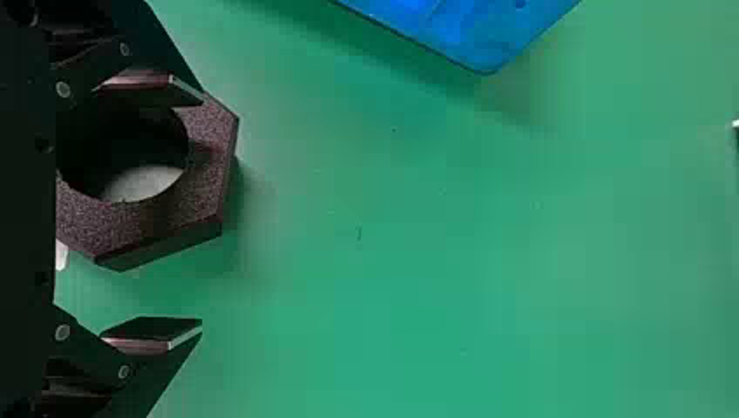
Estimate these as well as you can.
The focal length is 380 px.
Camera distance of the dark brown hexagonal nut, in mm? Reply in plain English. 158 millimeters or so.
